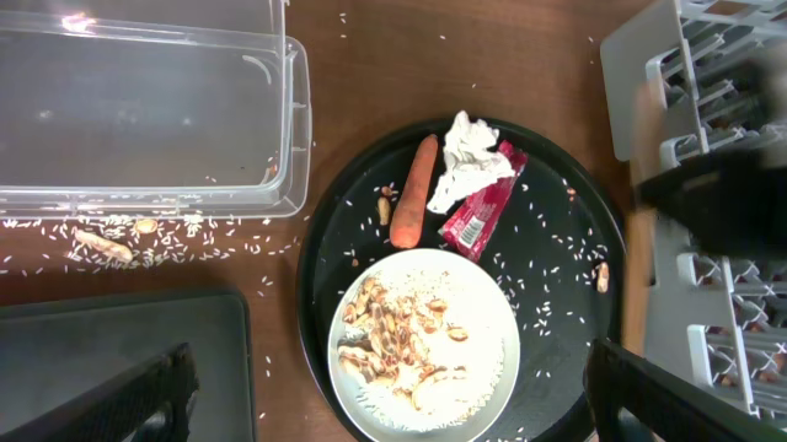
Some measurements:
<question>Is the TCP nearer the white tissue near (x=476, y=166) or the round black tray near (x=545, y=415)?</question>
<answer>That would be the white tissue.</answer>
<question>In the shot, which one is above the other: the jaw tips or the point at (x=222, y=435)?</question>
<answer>The jaw tips appear above the point at (x=222, y=435) in the shot.</answer>
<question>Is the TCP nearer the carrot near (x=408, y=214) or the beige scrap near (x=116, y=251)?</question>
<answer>That would be the carrot.</answer>
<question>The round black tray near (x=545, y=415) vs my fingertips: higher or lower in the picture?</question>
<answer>In the picture, the round black tray near (x=545, y=415) appears lower than the fingertips.</answer>
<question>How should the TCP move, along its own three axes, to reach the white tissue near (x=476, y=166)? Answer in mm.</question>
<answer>Go 83 millimetres to the right, 56 millimetres down and 318 millimetres forward.</answer>
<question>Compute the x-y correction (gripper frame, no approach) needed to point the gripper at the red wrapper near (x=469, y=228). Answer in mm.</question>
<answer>The in-plane displacement from the gripper axis to the red wrapper near (x=469, y=228) amounts to 78 millimetres to the right and 117 millimetres down.</answer>
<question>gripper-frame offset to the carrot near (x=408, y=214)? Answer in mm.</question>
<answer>Measured from the fingertips in the gripper's frame, the carrot near (x=408, y=214) lies 14 millimetres to the right, 91 millimetres down and 278 millimetres forward.</answer>
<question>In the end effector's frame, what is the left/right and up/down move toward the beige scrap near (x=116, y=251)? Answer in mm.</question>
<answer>In the gripper's own frame, pointing the fingers straight at the beige scrap near (x=116, y=251) calls for a shift of 248 millimetres to the left and 107 millimetres down.</answer>
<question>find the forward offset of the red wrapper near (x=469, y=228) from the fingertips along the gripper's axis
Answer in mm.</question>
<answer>299 millimetres in the pointing direction.</answer>
